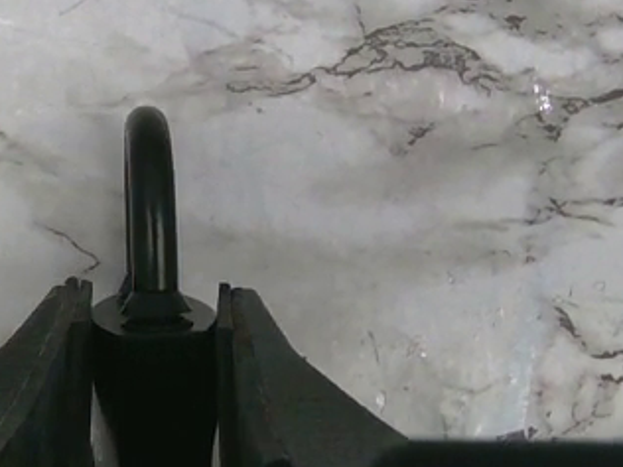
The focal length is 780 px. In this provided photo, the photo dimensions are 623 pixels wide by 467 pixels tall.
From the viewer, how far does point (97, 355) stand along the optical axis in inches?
5.10

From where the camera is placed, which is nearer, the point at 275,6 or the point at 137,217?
the point at 137,217

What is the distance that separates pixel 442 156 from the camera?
19.6 cm

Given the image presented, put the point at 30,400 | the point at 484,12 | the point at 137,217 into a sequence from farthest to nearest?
the point at 484,12 → the point at 137,217 → the point at 30,400

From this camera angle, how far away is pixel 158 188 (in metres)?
0.14

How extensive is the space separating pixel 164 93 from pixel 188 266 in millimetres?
41

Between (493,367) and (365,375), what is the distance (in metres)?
0.03

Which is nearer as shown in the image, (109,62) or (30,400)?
(30,400)

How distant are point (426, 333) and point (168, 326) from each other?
0.09m

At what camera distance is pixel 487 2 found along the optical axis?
0.19 meters

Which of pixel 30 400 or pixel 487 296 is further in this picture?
pixel 487 296

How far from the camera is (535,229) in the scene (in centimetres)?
20.6

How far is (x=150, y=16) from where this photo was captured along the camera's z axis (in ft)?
0.56

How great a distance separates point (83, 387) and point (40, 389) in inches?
1.18

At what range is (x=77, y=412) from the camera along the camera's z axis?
0.11 metres

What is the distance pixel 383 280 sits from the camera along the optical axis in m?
0.20

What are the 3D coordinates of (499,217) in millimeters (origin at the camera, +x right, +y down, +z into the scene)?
(46, -4, 203)

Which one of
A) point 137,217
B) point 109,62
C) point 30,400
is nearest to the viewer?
point 30,400

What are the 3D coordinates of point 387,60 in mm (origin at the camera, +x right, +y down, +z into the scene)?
(18, -42, 189)

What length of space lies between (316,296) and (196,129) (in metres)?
0.05

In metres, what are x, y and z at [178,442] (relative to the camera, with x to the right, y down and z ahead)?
(-0.023, 0.035, 0.130)

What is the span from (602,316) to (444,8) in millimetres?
90

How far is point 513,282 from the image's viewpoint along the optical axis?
206 mm
